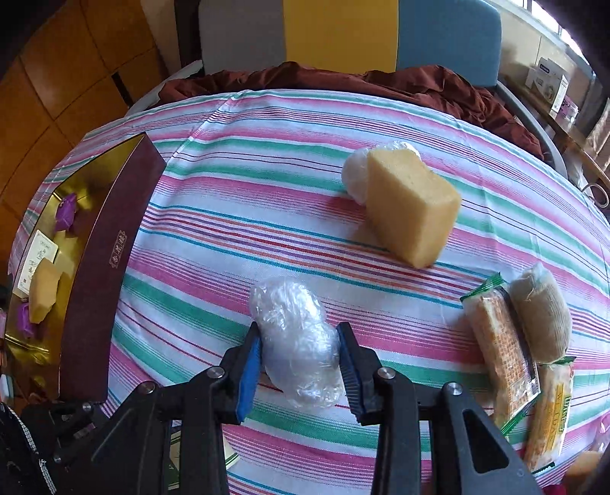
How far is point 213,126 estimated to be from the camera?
0.264 m

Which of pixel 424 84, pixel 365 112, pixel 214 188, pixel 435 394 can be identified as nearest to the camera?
pixel 435 394

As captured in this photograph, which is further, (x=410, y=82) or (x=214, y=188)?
(x=410, y=82)

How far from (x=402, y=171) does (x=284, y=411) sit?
155 mm

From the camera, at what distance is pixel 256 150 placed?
221mm

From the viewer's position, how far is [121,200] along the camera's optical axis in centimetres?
16.2

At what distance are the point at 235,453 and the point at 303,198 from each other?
7.71 inches

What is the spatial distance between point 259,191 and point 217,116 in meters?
0.192

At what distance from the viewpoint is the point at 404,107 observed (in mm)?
248

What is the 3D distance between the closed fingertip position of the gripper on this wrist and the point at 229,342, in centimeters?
5.0

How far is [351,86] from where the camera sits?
276 millimetres

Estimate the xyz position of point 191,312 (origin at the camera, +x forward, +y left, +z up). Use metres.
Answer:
(0.152, 0.077, -0.033)

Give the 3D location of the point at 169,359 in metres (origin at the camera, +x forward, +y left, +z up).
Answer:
(0.137, 0.093, -0.066)

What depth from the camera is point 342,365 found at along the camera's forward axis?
9.5 cm

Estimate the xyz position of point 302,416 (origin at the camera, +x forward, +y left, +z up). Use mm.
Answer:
(119, -2, -89)

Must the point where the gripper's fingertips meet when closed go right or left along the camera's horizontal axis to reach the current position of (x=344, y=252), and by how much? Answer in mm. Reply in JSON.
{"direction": "right", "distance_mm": 30}

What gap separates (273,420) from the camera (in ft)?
0.388

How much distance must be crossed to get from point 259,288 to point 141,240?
15.2 centimetres

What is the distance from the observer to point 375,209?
0.148 meters

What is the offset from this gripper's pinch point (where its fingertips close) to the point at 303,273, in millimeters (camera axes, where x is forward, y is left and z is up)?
(30, -1, 32)

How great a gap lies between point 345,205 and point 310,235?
0.132 ft

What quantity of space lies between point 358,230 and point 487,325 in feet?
0.380

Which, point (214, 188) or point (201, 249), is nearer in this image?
point (201, 249)

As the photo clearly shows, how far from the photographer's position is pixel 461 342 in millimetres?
127

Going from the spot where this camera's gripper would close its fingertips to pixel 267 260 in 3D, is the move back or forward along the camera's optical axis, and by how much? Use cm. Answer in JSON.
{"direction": "forward", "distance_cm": 3.6}

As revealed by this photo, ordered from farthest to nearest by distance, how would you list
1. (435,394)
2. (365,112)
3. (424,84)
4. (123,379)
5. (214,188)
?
(424,84)
(365,112)
(214,188)
(123,379)
(435,394)

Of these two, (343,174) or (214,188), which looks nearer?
(343,174)
